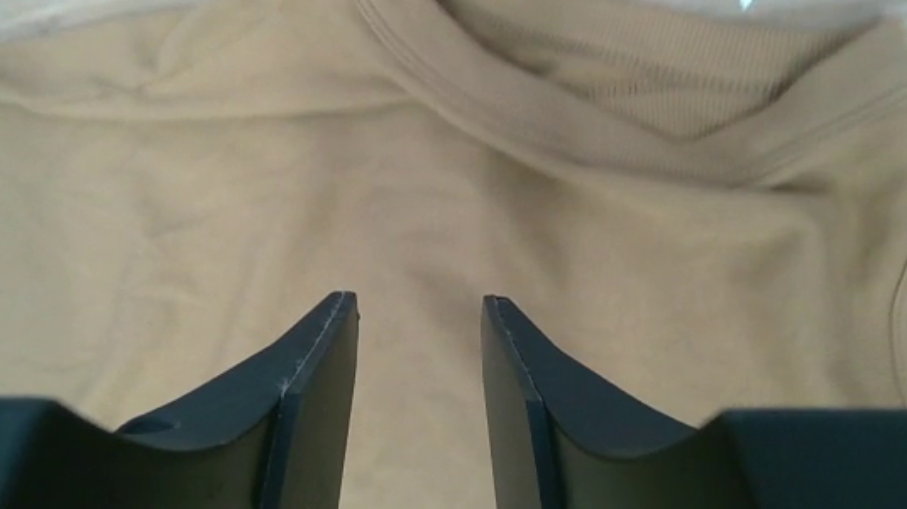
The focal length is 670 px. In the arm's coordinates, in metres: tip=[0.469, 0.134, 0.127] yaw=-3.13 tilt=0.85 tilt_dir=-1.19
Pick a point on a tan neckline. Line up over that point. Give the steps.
Tan neckline: at (560, 114)
Where the gripper would land: (530, 251)
Offset right in the picture: about 0.011 m
Offset up in the picture: about 0.051 m
Picture right, in the arm's axes = (cos(yaw), sin(yaw)) = (cos(-3.13), sin(-3.13)) = (-1.000, -0.012)
Picture up, in the arm's axes = (-sin(yaw), cos(yaw)) = (0.012, -1.000)
Move = offset right * picture right + offset up * picture up = 0.011 * (-1.000, -0.012) + 0.051 * (0.012, -1.000) = (-0.010, -0.051) m
Target = tip + move = (0.469, 0.134) + (-0.010, -0.051) = (0.459, 0.083) m
Length of the move = sqrt((-0.010)^2 + (-0.051)^2) = 0.052 m
Lined up before the move (within 0.02 m)? 0.052 >= 0.02, so no
